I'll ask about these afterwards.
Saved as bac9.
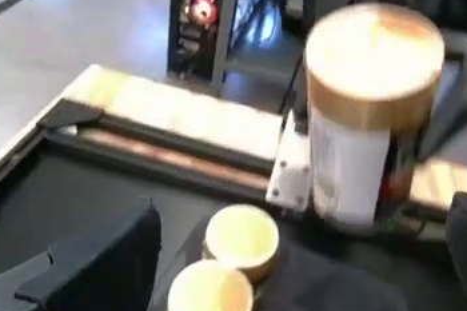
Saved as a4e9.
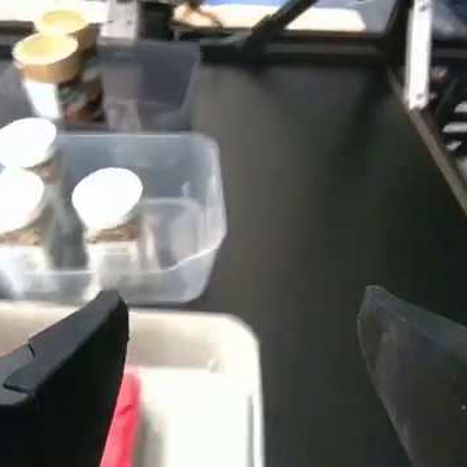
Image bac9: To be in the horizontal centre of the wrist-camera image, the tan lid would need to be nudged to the left.
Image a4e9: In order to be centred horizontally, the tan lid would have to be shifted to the right.
